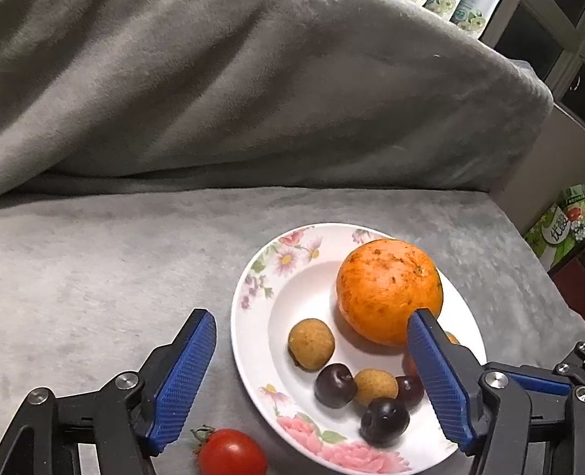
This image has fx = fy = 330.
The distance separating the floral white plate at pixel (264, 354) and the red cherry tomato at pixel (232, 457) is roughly 2.4 inches.
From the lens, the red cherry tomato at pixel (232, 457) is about 5.0 inches away.
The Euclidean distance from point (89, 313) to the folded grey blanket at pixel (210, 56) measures 7.0 inches.
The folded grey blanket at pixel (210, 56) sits 7.4 inches from the camera.
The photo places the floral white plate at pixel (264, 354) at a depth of 6.8 inches.
